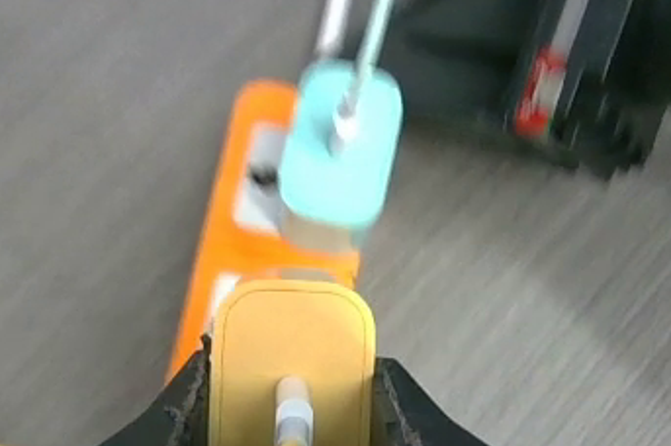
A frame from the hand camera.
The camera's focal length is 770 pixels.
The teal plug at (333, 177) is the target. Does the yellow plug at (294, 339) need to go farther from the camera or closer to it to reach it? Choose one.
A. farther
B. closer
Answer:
A. farther
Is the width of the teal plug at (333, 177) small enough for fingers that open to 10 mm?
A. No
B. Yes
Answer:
A. No
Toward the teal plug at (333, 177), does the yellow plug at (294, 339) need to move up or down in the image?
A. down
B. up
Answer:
B. up
